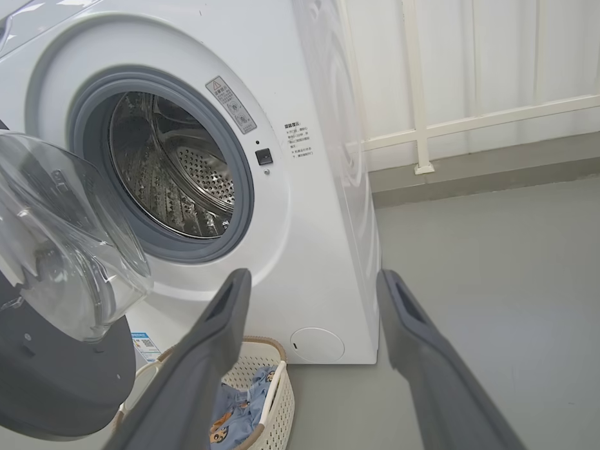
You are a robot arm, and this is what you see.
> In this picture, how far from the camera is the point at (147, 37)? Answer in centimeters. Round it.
Around 38 centimeters.
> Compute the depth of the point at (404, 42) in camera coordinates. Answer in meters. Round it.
Around 1.01 meters.
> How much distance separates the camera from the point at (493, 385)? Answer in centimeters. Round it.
Around 52 centimeters.
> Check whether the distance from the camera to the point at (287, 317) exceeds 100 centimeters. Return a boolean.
False
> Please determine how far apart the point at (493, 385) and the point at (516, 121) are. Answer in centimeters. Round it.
Around 92 centimeters.
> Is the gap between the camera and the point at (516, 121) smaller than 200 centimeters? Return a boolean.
True
